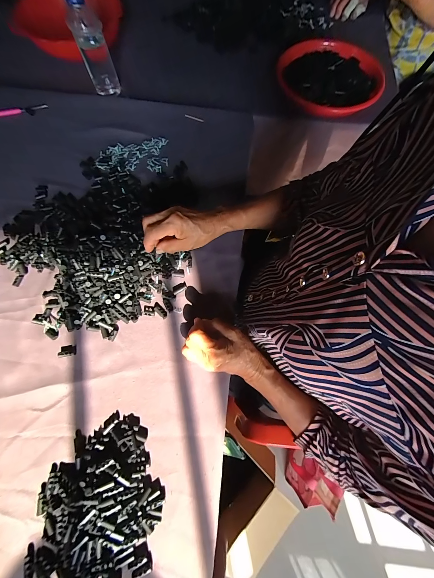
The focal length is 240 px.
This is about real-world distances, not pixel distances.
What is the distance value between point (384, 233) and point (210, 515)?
0.39m

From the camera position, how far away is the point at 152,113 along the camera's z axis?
541 mm

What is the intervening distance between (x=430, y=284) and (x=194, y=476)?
1.182 ft

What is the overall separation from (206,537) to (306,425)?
0.20 metres

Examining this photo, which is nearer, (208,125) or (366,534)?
(208,125)

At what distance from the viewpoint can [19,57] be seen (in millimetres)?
616

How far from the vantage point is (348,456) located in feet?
0.94

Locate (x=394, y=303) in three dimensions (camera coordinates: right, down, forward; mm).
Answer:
(125, 10, 164)

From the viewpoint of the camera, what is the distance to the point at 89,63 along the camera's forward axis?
1.821 ft

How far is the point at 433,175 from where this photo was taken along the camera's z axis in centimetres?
16.6

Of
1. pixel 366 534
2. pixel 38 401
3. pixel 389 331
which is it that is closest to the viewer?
pixel 389 331

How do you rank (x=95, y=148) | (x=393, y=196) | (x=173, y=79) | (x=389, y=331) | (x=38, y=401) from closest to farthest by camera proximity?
(x=389, y=331), (x=393, y=196), (x=38, y=401), (x=95, y=148), (x=173, y=79)

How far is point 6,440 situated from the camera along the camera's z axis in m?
0.34

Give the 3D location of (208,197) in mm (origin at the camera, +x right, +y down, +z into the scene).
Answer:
(-17, -190, 494)

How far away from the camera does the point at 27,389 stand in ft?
1.16

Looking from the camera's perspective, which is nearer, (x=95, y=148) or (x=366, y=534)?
(x=95, y=148)

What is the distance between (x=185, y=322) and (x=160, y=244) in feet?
0.44

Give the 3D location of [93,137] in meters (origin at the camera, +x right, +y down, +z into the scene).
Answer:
(-0.267, -0.327, 0.514)

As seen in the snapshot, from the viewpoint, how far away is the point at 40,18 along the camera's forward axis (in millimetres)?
647

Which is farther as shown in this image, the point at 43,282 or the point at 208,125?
the point at 208,125

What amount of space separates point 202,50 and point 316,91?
0.33 metres

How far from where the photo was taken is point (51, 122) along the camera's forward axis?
1.700ft

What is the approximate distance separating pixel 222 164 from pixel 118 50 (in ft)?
1.28
